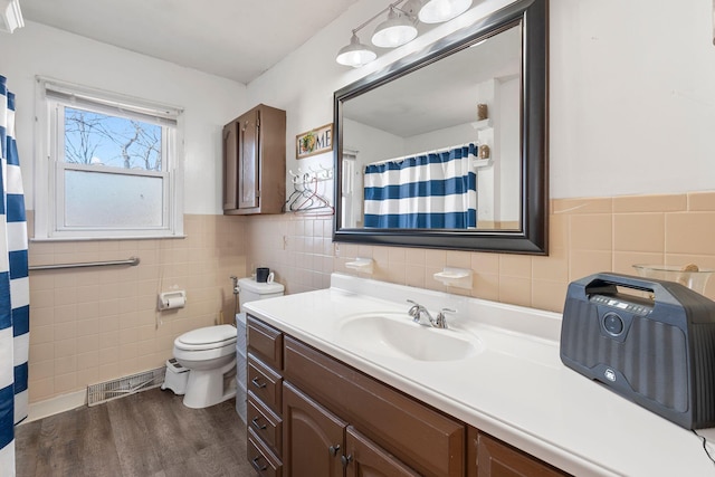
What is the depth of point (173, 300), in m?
2.410
